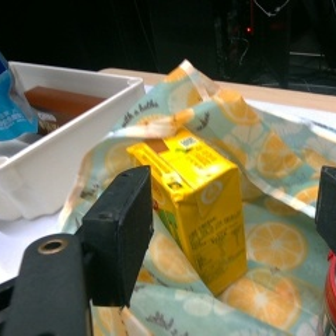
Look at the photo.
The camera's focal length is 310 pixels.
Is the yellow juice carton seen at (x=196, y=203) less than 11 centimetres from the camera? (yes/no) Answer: no
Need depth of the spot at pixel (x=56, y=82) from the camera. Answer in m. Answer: 0.465 metres
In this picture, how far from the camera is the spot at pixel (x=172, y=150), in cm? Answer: 18.2 centimetres
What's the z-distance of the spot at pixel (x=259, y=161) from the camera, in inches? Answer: 8.7 inches
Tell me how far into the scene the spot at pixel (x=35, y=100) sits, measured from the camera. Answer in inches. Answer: 17.3 inches
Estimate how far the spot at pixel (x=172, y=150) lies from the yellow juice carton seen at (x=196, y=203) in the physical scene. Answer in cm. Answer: 3.9 centimetres
